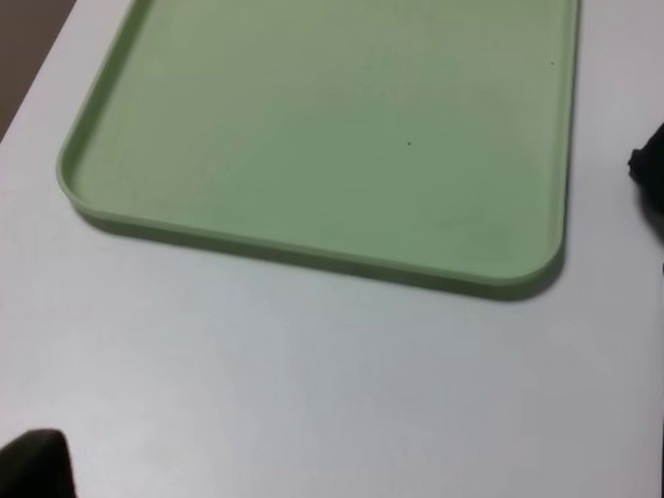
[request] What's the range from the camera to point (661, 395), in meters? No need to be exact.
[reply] 0.38 meters.
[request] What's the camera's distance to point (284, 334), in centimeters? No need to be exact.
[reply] 40 centimeters.
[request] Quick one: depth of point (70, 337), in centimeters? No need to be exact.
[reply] 39 centimeters.
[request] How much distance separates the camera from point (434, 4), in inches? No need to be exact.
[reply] 20 inches.
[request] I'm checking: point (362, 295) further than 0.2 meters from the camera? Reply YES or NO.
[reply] YES.
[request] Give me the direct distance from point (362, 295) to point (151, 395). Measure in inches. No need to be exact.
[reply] 4 inches.
